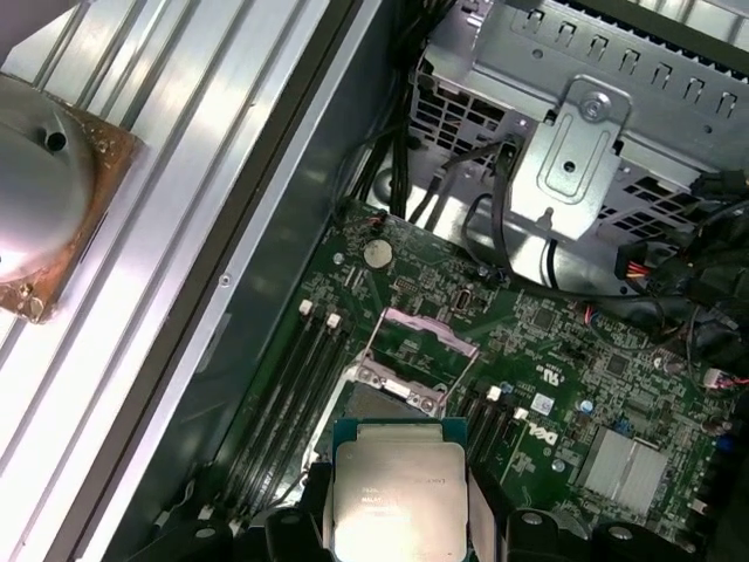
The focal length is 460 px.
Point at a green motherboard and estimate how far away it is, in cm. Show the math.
Position in the image: (555, 403)
Endpoints: (269, 345), (684, 521)
Span in the image = sqrt((684 - 269)^2 + (521 - 345)^2) = 451 px
Physical span ≈ 30.1 cm
Distance from the camera = focal length * physical span / span in the image = 460 * 30.1 / 451 = 30.7 cm
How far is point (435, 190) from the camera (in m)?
0.344
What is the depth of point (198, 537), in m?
0.098
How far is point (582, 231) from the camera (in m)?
0.242
